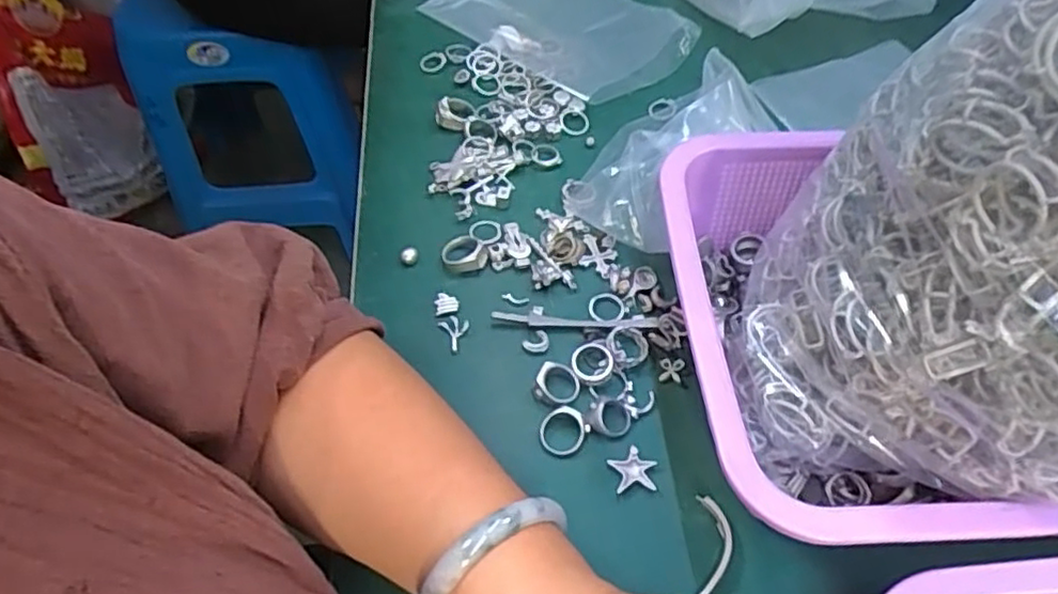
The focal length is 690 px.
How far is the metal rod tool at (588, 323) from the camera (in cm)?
40.6
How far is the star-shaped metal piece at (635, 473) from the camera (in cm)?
35.5
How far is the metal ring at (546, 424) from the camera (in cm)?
36.3
